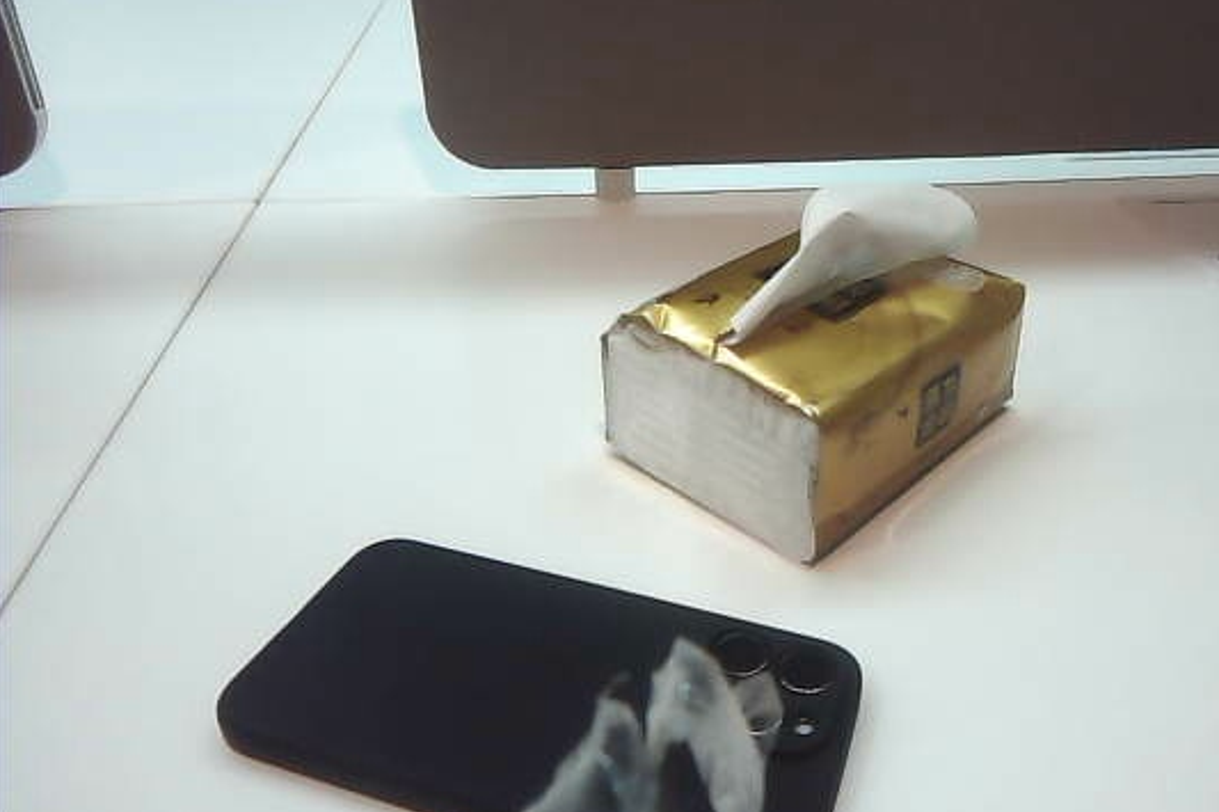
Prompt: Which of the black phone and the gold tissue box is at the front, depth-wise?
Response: black phone

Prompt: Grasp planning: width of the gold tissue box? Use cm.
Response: 13.8

